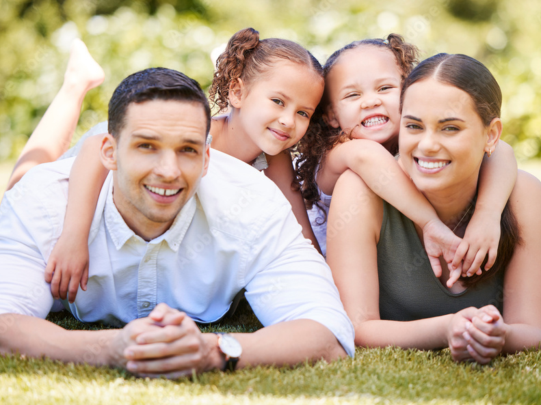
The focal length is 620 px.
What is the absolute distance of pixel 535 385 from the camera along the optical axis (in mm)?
2189

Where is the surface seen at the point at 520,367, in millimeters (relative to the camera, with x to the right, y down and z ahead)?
(967, 639, 2397)

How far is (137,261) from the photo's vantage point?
2.69 meters

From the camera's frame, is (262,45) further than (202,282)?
Yes

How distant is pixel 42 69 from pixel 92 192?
703 centimetres

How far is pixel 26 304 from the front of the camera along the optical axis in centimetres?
244

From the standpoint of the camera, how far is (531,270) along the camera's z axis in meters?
2.76

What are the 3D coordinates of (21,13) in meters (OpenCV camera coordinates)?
(-4.13, -3.15, 10.42)

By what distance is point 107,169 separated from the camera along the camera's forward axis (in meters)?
2.88

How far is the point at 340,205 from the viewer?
2.99 m

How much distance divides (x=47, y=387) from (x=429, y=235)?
5.61 ft

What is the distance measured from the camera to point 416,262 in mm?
2946

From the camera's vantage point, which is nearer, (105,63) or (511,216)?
(511,216)

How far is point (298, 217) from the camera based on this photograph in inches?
144

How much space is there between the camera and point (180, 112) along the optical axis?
2.47 metres

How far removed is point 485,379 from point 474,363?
0.45 ft

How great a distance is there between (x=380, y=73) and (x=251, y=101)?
2.54 ft

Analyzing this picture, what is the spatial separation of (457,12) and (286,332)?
50.2ft

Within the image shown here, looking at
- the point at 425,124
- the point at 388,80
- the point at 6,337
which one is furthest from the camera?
the point at 388,80

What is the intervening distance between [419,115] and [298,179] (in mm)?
1215

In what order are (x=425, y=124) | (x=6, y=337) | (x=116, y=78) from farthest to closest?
(x=116, y=78) → (x=425, y=124) → (x=6, y=337)

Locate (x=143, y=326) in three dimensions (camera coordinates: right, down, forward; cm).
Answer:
(-43, 42, 213)

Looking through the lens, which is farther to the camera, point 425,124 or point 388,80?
point 388,80
